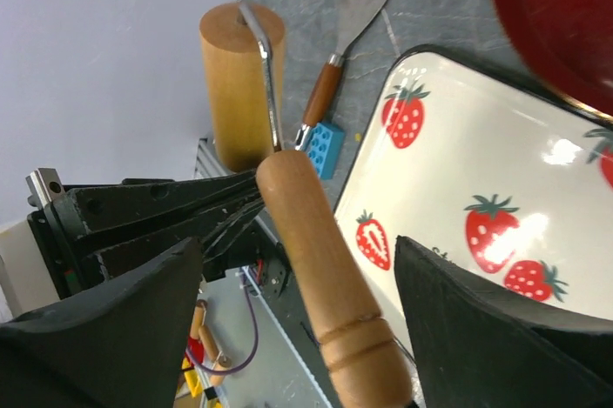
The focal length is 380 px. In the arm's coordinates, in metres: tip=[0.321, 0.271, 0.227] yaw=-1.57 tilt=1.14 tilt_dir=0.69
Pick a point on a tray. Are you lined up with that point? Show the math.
Tray: pixel (527, 190)
Where the gripper would land if lowered straight down: (315, 241)
Error right in the picture ≈ -0.009 m (measured in the arm's xy plane; from this camera angle, the point appears right of the landing spot)
Error up in the picture ≈ 0.010 m
Picture right, in the arm's axes = (cos(yaw), sin(yaw)) = (cos(-1.57), sin(-1.57)) = (0.001, -1.000)
Picture up, in the arm's axes = (-sin(yaw), cos(yaw)) = (1.000, 0.001)
Move = error right × picture right + error up × picture up = -0.009 × (0.001, -1.000) + 0.010 × (1.000, 0.001) = (0.010, 0.009) m
Goal = tip + move = (0.321, 0.271) + (0.010, 0.009) = (0.331, 0.280) m
Length of the move = √(0.010² + 0.009²) = 0.013 m
Lined up (within 0.02 m)? 0.013 < 0.02, so yes
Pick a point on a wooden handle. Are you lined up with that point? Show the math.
Wooden handle: pixel (360, 351)
Where the gripper would land if lowered straight down: (315, 241)
Error right in the picture ≈ 0.030 m
Error up in the picture ≈ -0.035 m
Picture right, in the arm's axes = (cos(yaw), sin(yaw)) = (cos(-1.57), sin(-1.57)) = (0.001, -1.000)
Picture up, in the arm's axes = (-sin(yaw), cos(yaw)) = (1.000, 0.001)
Move = error right × picture right + error up × picture up = 0.030 × (0.001, -1.000) + (-0.035) × (1.000, 0.001) = (-0.035, -0.030) m
Goal = tip + move = (0.321, 0.271) + (-0.035, -0.030) = (0.286, 0.241) m
Length of the move = √((-0.035)² + (-0.030)²) = 0.046 m
Lined up (within 0.02 m)? 0.046 ≥ 0.02, so no
